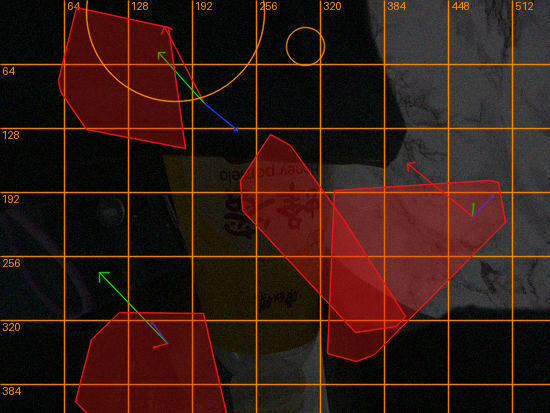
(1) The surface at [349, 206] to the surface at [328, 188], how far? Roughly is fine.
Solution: I'd say 18cm.
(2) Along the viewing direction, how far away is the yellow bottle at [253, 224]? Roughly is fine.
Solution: It's 10cm away.
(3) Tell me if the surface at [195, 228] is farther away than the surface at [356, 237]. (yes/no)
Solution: No.
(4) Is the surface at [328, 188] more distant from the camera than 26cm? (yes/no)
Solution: No.
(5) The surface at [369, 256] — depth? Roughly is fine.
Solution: That's 29cm.
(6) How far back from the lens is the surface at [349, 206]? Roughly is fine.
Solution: About 29cm.
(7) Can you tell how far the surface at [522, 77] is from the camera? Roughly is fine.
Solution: Close to 26cm.
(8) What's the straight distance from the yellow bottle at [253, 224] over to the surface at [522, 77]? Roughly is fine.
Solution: roughly 28cm
